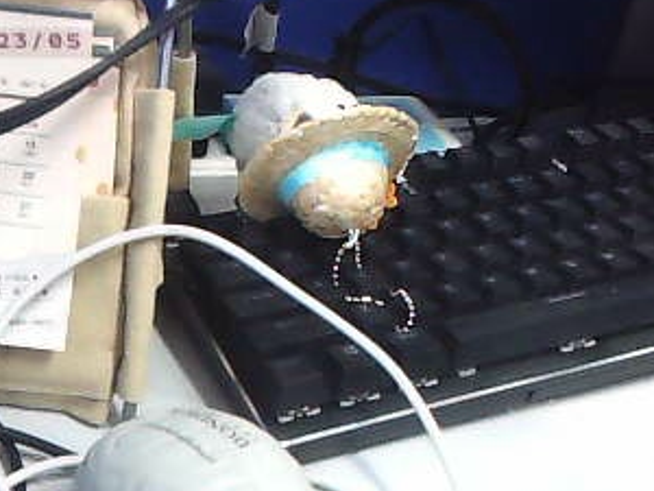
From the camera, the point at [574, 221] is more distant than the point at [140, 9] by 4.2 inches.
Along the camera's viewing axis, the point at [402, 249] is 15.9 inches out.
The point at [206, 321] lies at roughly 14.8 inches from the camera.
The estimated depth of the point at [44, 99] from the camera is 11.6 inches.
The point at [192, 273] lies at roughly 15.1 inches from the camera.
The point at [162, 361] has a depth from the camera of 15.1 inches.
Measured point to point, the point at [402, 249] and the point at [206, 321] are 3.4 inches apart.
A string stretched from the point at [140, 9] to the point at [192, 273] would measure 4.1 inches.
